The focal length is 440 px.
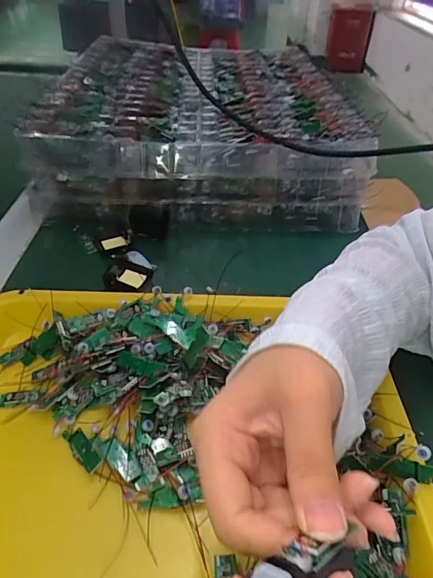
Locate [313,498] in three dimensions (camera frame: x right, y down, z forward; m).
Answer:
(0.034, 0.073, 0.153)

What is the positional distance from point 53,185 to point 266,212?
0.25 m

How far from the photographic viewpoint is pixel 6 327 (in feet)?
1.20

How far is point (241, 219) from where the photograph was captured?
1.743ft

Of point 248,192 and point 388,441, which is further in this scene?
point 248,192

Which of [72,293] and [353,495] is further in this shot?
[72,293]

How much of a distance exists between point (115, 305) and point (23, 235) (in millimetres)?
207

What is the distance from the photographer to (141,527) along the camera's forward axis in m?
0.26

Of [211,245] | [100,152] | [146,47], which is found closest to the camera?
[100,152]

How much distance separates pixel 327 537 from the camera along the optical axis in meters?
0.14

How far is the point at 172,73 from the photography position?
741mm

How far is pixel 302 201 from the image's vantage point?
0.52 m

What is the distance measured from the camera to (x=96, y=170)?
1.613ft

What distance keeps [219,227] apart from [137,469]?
1.044ft

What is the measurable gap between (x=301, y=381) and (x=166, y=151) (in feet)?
1.15

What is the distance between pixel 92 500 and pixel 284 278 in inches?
12.09

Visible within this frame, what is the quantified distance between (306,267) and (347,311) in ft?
0.87

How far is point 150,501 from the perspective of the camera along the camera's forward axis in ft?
0.89

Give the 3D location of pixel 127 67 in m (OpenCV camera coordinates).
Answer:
(-0.142, -0.354, 0.698)

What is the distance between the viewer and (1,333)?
363 millimetres

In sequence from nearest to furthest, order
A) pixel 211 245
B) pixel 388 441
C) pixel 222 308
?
pixel 388 441 < pixel 222 308 < pixel 211 245

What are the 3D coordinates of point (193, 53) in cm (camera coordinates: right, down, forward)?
(-4.6, -45.7, 84.9)
